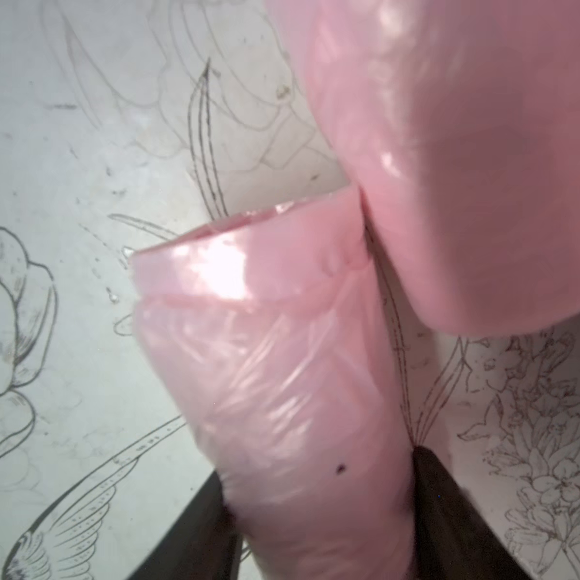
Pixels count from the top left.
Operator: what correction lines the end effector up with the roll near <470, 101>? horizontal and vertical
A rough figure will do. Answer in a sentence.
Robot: In the wrist camera view, aligning the jaws with the roll near <470, 101> takes a move of 2 centimeters to the right and 9 centimeters up.
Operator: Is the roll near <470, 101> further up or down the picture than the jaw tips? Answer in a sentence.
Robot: In the picture, the roll near <470, 101> appears further up.
